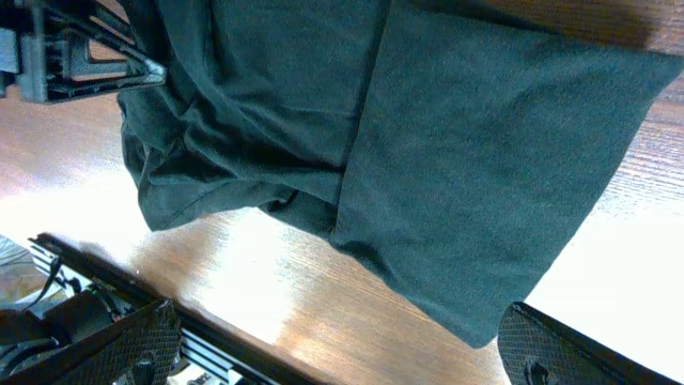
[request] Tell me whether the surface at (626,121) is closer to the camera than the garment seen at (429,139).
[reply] Yes.
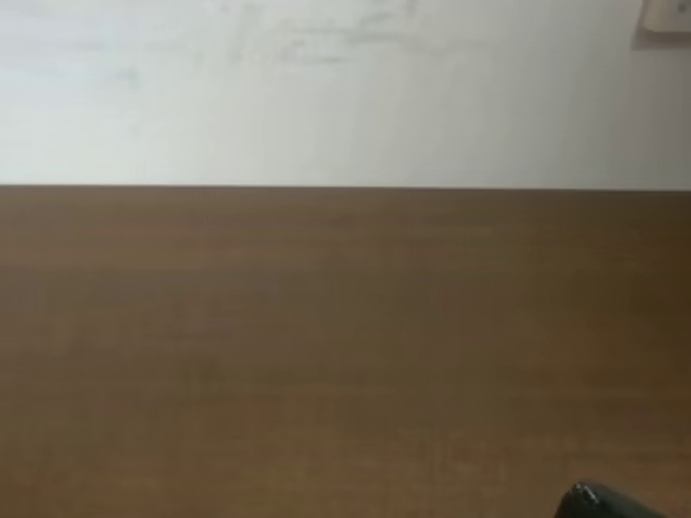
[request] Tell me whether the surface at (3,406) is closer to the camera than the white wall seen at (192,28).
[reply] Yes.
